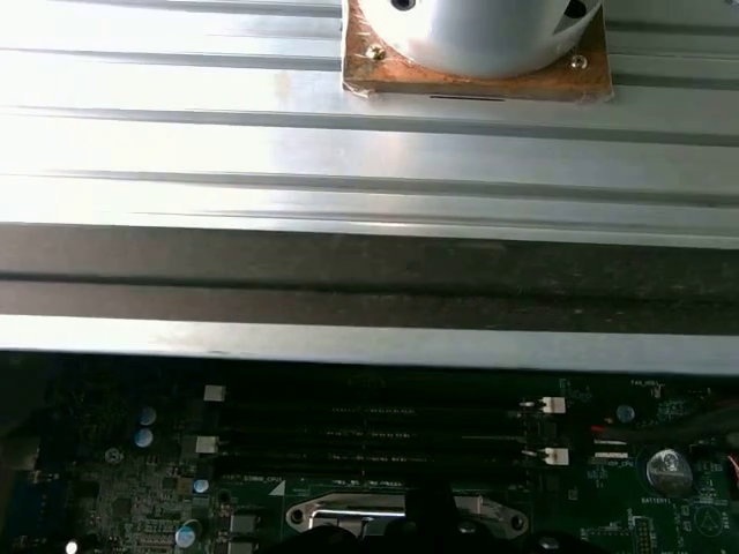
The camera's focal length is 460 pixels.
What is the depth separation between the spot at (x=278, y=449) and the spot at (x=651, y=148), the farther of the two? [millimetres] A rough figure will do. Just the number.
68
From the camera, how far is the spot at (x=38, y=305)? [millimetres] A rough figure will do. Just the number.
64
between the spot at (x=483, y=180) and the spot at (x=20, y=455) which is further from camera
spot at (x=483, y=180)
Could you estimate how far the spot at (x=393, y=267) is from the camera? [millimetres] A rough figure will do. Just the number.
65
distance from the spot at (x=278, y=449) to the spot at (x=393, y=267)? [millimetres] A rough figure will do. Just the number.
159
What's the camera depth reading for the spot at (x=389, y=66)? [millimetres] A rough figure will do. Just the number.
265
